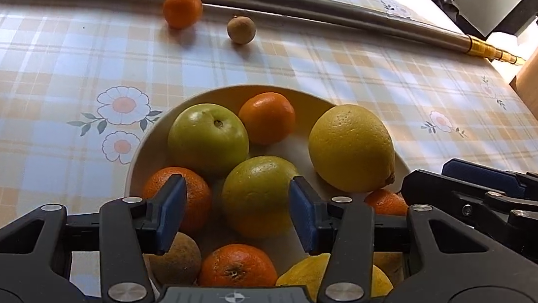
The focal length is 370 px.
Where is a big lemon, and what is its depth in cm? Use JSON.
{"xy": [351, 148], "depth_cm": 22.5}
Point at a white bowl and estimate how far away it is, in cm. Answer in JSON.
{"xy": [144, 148], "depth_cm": 21.2}
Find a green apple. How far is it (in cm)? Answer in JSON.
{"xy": [208, 138], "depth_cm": 20.9}
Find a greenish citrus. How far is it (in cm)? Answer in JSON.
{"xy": [260, 197], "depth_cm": 18.0}
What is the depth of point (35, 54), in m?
0.283
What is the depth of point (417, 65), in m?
0.432
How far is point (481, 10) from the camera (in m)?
1.137
